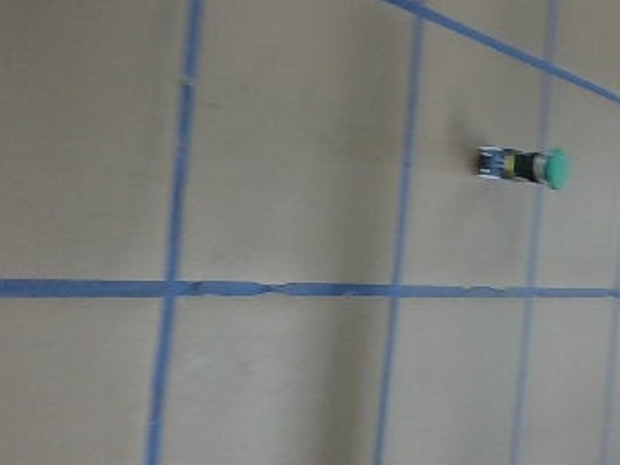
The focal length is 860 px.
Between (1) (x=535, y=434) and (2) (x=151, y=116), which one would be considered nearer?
(2) (x=151, y=116)

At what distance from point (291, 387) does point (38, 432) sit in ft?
0.556

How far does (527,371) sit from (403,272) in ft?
0.630

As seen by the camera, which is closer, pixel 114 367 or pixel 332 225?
pixel 114 367

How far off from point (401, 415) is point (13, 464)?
0.290 m

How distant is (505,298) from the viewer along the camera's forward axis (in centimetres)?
71.4

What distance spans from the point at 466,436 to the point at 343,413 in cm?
14.5

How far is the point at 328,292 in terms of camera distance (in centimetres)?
58.8

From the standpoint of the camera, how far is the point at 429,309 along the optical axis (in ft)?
2.150

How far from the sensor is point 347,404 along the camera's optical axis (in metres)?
0.616

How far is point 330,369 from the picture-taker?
600 mm

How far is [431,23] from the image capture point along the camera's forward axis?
0.624 metres

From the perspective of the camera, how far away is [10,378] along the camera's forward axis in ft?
1.509

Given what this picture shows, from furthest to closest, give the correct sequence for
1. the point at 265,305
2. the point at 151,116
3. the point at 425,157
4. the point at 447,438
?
the point at 447,438 → the point at 425,157 → the point at 265,305 → the point at 151,116

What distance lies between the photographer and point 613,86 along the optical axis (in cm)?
79.0

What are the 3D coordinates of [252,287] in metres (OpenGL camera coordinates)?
(-0.036, -0.034, -0.547)

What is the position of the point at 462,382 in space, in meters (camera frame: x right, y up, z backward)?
(0.123, -0.120, -0.693)

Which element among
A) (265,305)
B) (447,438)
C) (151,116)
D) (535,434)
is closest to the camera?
(151,116)

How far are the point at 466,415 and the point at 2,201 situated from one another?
1.370 ft

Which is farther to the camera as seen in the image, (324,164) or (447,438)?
(447,438)

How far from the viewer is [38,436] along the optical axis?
475mm

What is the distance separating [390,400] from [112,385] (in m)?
0.228

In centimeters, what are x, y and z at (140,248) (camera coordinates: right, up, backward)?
(-9.5, -0.9, -49.3)
